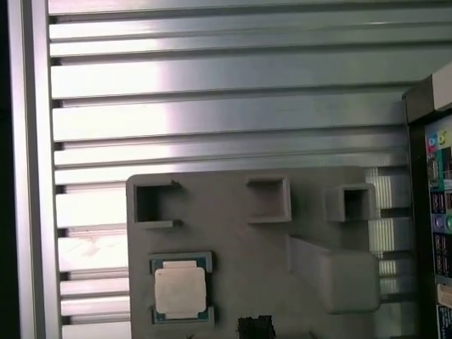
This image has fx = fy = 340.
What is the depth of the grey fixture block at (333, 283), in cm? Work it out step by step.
True size: about 3.1 cm
Opposite edges: (333, 250), (333, 313)
Size in pixels = 313 - 250 = 63 px
Distance from the camera = focal length * true size / size in pixels = 340 * 3.1 / 63 = 16.7 cm
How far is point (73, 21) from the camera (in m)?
0.31
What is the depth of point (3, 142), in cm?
112.3
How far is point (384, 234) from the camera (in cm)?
31.3
